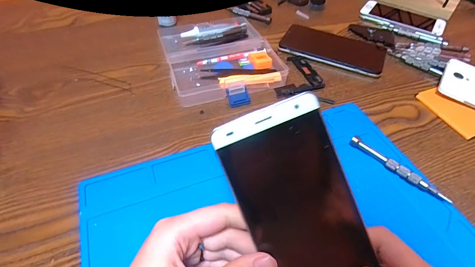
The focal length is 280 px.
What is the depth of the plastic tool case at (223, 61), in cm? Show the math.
Edge pixels: (172, 88), (284, 62)
Real size across the line of sight ≈ 16.5 cm
Apparent size = √((284 - 172)² + (88 - 62)²) = 115 px
Distance from the camera = focal length × real size / apparent size = 280 × 16.5 / 115 = 40.2 cm
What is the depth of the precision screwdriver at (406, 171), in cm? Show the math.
Edge pixels: (351, 139), (452, 203)
Real size across the line of sight ≈ 12.1 cm
Apparent size = √((452 - 351)² + (203 - 139)²) = 120 px
Distance from the camera = focal length × real size / apparent size = 280 × 12.1 / 120 = 28.2 cm
